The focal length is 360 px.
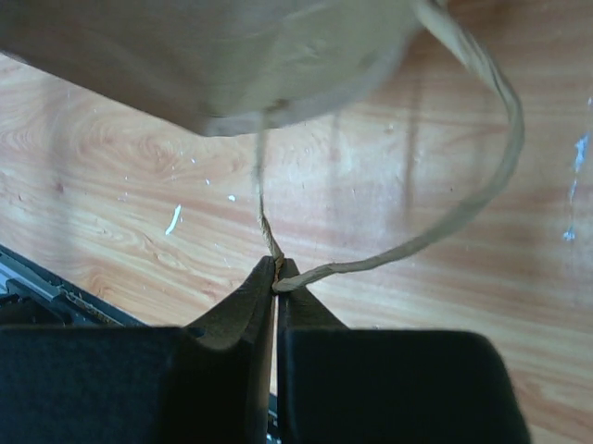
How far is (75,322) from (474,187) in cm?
46.0

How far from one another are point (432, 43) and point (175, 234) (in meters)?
0.23

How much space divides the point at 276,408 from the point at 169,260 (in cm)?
26.6

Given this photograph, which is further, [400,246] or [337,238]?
[337,238]

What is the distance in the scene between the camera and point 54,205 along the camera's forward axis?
42.6 centimetres

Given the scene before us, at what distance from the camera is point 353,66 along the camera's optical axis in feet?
0.60

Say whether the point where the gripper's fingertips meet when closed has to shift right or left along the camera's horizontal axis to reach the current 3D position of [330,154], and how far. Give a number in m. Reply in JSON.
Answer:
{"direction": "right", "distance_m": 0.027}

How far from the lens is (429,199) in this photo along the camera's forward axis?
0.571 ft

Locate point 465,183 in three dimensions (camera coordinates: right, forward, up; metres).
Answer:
(0.078, 0.164, 0.016)

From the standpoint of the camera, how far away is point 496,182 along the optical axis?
0.513ft

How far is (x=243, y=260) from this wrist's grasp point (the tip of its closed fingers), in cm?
10.9

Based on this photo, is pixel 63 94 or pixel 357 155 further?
pixel 63 94

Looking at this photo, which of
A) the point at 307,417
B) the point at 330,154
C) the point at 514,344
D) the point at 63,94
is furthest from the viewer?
the point at 63,94

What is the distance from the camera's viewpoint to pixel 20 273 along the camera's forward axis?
20.51 inches

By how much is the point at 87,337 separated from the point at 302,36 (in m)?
0.19

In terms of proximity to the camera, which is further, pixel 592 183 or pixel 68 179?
pixel 68 179

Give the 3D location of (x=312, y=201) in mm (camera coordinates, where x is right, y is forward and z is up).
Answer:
(11, 213, 11)

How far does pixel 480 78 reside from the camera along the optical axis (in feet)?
0.50

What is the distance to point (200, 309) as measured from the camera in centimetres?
29.1

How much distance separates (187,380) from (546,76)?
168 mm

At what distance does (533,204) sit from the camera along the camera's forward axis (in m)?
0.15

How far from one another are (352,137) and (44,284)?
1.610ft

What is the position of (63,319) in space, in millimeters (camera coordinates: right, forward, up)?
(-289, 446, -125)

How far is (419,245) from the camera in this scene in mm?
177

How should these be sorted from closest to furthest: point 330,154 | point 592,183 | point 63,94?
point 592,183
point 330,154
point 63,94

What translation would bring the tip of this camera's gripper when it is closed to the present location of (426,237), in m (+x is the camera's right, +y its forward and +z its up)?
(0.071, 0.026, 0.011)

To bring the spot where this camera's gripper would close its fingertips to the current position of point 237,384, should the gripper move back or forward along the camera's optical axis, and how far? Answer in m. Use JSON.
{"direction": "back", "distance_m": 0.099}
